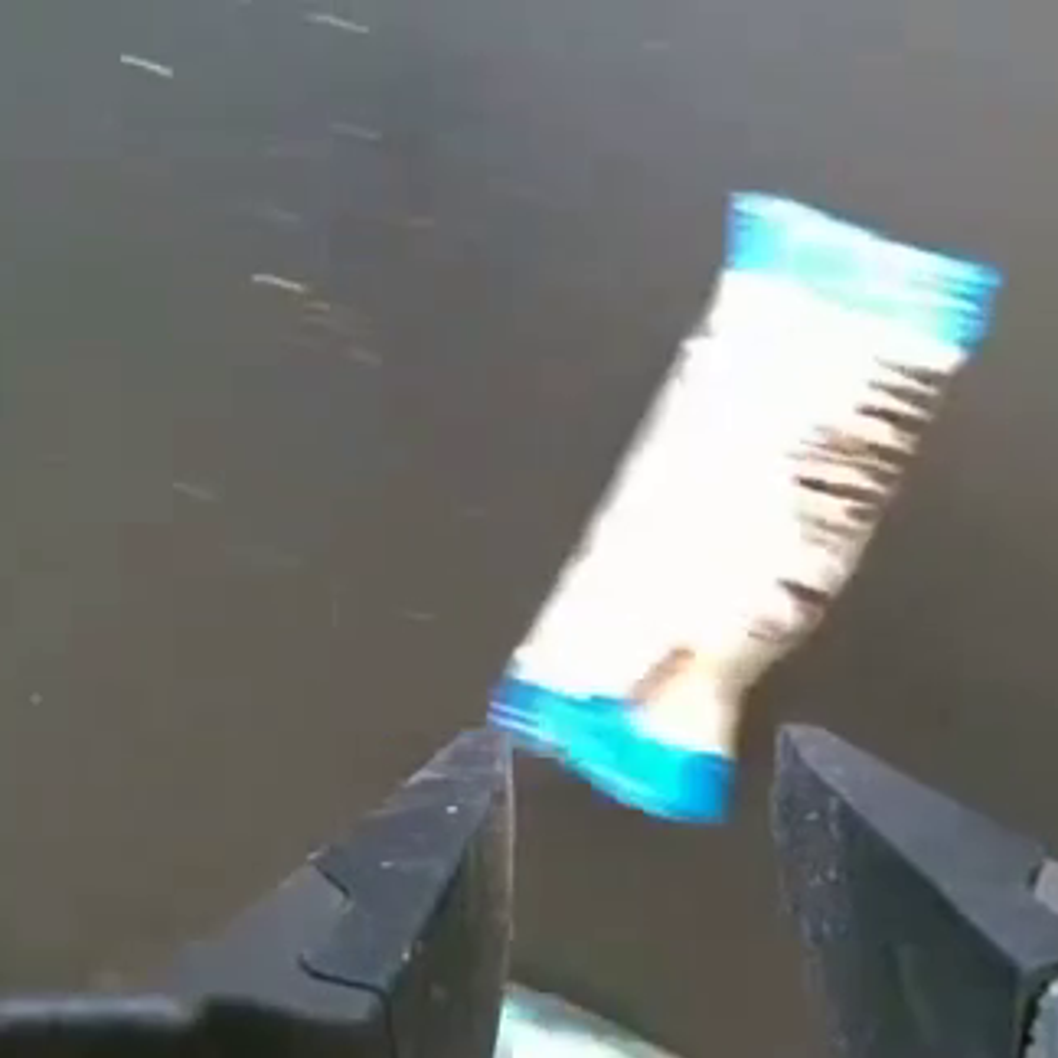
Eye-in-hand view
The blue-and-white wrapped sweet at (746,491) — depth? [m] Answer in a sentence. The estimated depth of the blue-and-white wrapped sweet at (746,491) from the camera is 0.163 m.
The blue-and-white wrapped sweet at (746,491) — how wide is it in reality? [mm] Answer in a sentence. The breadth of the blue-and-white wrapped sweet at (746,491) is about 41 mm.
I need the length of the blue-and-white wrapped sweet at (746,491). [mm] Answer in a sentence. The span of the blue-and-white wrapped sweet at (746,491) along its longest direction is 96 mm.
